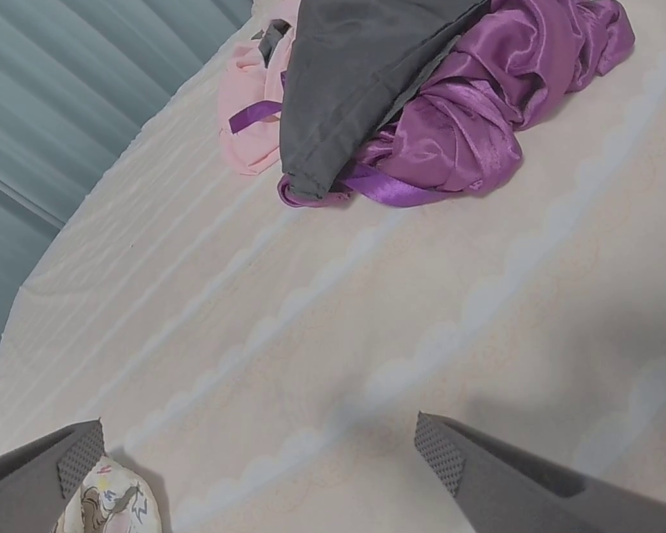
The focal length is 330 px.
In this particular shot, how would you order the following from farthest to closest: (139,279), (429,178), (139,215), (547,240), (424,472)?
(139,215) → (139,279) → (429,178) → (547,240) → (424,472)

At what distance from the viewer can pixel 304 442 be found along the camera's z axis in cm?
15.9

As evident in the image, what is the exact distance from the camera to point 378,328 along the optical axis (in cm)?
17.4

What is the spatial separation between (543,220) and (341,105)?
13.1 cm

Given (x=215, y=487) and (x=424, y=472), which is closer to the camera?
(x=424, y=472)

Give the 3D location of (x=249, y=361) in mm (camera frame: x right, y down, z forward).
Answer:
(-52, 61, 205)

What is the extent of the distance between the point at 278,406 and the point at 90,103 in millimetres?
1492

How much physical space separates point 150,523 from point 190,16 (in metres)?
1.58

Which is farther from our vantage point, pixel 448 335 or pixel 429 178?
pixel 429 178

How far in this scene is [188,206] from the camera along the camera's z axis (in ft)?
1.25

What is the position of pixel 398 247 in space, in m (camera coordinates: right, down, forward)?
(0.037, -0.011, 0.193)

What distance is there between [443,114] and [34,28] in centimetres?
155.7

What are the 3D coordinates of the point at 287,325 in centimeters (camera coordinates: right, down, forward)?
(-2.7, 3.6, 20.5)

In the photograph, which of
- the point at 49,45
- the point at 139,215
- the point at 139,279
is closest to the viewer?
the point at 139,279

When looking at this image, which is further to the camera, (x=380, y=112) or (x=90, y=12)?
(x=90, y=12)

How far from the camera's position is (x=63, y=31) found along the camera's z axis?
84.0 centimetres

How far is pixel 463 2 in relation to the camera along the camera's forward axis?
19.0 centimetres

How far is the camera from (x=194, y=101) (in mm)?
700

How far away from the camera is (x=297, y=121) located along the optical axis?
0.735 ft

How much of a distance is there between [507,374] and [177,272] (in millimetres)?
292

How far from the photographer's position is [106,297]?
388 millimetres

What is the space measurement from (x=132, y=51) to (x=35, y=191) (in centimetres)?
76.8

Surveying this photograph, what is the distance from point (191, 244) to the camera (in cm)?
32.5
